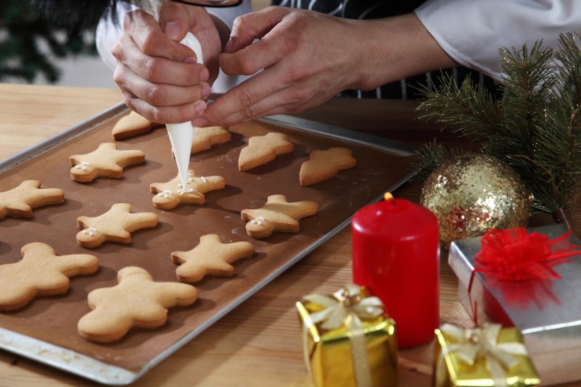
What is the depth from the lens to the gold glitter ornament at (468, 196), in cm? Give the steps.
Opposite edges: (421, 204), (519, 175)
Actual size parallel to the image plane ≈ 9.0 cm
Size in pixels = √((519 - 421)² + (204 - 175)²) = 102 px
Focal length ≈ 1410 px
Distance from the camera = focal length · actual size / size in pixels = 1410 · 9.0 / 102 = 124.4 cm
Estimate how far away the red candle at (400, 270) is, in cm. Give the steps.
Opposite edges: (401, 198), (401, 348)
Actual size parallel to the image plane ≈ 12.1 cm
Size in pixels = 348 - 198 = 150 px
Distance from the camera = focal length · actual size / size in pixels = 1410 · 12.1 / 150 = 113.7 cm
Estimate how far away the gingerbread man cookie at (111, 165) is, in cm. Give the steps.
Opposite edges: (71, 166), (145, 155)
Actual size parallel to the image plane ≈ 7.7 cm
Size in pixels = √((145 - 71)² + (166 - 155)²) = 75 px
Distance from the camera = focal length · actual size / size in pixels = 1410 · 7.7 / 75 = 144.8 cm
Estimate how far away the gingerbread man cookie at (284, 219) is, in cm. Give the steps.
Opposite edges: (242, 219), (318, 206)
Actual size parallel to the image plane ≈ 7.4 cm
Size in pixels = √((318 - 242)² + (219 - 206)²) = 77 px
Distance from the camera = focal length · actual size / size in pixels = 1410 · 7.4 / 77 = 135.5 cm
